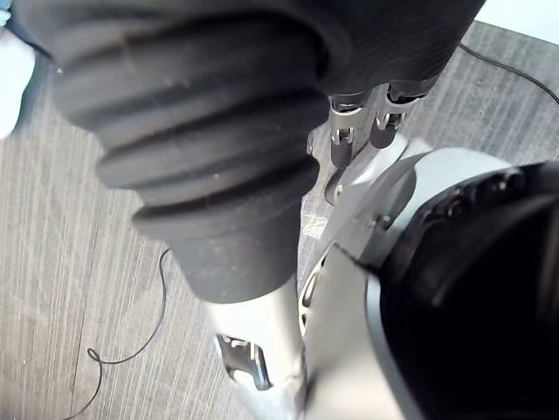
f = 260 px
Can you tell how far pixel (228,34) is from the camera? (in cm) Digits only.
4.3

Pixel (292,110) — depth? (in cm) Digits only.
5.2

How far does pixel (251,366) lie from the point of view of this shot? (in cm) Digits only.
6.6

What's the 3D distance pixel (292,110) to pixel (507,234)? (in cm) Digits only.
8.3

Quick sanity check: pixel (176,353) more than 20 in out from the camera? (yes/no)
Yes

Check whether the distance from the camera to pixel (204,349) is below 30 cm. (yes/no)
No

